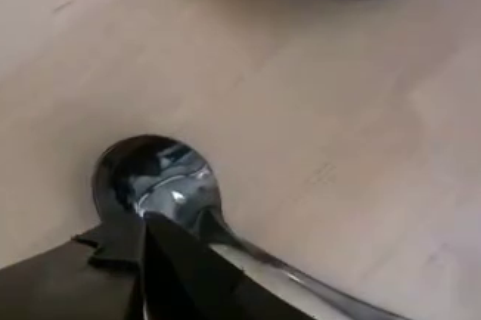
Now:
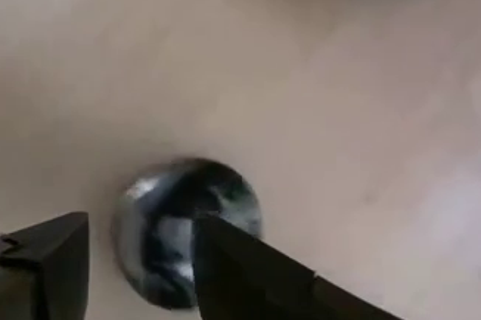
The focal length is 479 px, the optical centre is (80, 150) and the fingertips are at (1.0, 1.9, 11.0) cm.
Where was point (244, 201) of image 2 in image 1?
[202, 172]
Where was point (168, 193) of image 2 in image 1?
[133, 158]
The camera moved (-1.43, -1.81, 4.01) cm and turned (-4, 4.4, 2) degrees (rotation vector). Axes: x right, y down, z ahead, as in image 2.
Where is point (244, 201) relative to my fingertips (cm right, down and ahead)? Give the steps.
Match in image 1: (202, 172)
Lens distortion: small
With the camera's turn undone = (202, 172) rotated by (4, -4.4, -2) degrees = (164, 135)
Disparity in x = 164 - 244 = -80 px
Pixels from centre = 164 - 80 = 84 px
Depth = (focal length * move right - pixels from centre * move ahead) / disparity = (479 * (-1.43) - 84 * 4.01) / (-80) = (-684.97 - 336.84) / (-80) = -1021.81 / (-80) = 12.8 cm
Right of the camera = (x - centre x) * depth / focal length = (244 - 80) * 12.8 / 479 = 4.4 cm
Down from the camera = (y - centre y) * depth / focal length = (201 - 150) * 12.8 / 479 = 1.4 cm
Offset = (right, down, depth) - fingertips = (4.4, 1.4, 12.8) - (1.0, 1.9, 11.0) = (3.4, -0.5, 1.8) cm
If I closed now, would that point be between the fingertips? no
